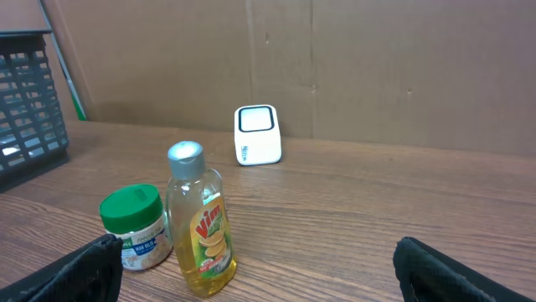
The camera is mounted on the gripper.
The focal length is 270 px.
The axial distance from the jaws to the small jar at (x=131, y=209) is 17.2 centimetres.
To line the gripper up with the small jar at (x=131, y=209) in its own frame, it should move 15.0 centimetres to the left and 11.3 centimetres down.
